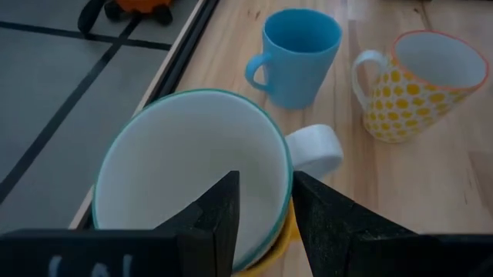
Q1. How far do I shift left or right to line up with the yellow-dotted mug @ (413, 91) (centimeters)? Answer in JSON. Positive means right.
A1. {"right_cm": 14.4}

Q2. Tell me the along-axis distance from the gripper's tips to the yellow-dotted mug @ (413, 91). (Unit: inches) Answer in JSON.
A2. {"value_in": 5.4}

